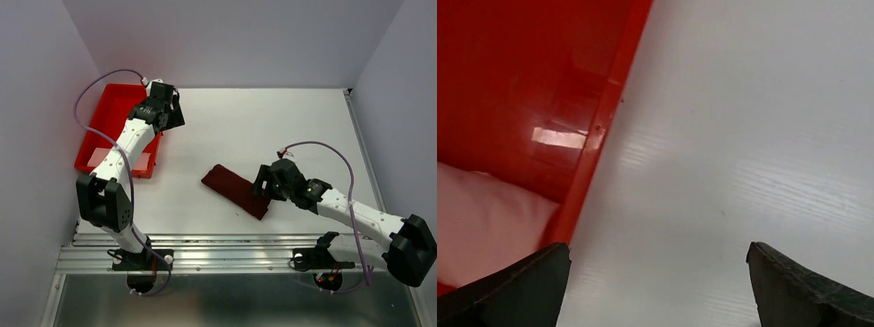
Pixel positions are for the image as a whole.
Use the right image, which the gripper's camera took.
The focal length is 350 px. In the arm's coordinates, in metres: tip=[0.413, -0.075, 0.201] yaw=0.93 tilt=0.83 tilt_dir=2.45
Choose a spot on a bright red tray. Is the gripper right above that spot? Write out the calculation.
Bright red tray: pixel (519, 82)
Going straight down, the gripper lands at: (656, 215)
Gap right in the image ≈ -0.121 m
Gap up in the image ≈ 0.122 m
Image right, in the arm's axes = (cos(yaw), sin(yaw)) = (cos(0.93), sin(0.93)) = (0.598, 0.802)
Image up, in the arm's axes = (-sin(yaw), cos(yaw)) = (-0.802, 0.598)
Move = gap right × image right + gap up × image up = -0.121 × (0.598, 0.802) + 0.122 × (-0.802, 0.598) = (-0.170, -0.024) m
Goal = tip + move = (0.413, -0.075) + (-0.170, -0.024) = (0.243, -0.099) m
Distance to move = √((-0.170)² + (-0.024)²) = 0.172 m
Lined up (within 0.02 m)? 0.172 ≥ 0.02, so no
